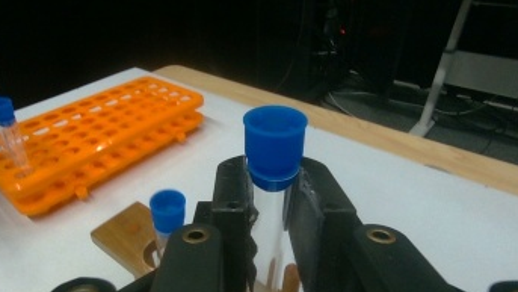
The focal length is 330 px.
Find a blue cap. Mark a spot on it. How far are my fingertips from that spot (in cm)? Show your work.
Where the fingertips would meet: at (262, 186), depth ~ 11.2 cm
Blue cap: at (166, 200), depth ~ 15.2 cm
Forward = object depth - fingertip depth = 15.2 - 11.2 = 4.0 cm
Right of the fingertips ~ -4.1 cm
Down from the fingertips ~ 0.9 cm
Straight-line distance = sqrt(forward**2 + right**2 + down**2) = sqrt(4.0**2 + (-4.1)**2 + 0.9**2) = 5.8 cm
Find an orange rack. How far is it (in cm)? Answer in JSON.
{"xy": [100, 133], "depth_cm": 35.3}
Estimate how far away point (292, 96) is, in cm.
167.8
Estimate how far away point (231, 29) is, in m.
1.550
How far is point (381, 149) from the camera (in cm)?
43.6
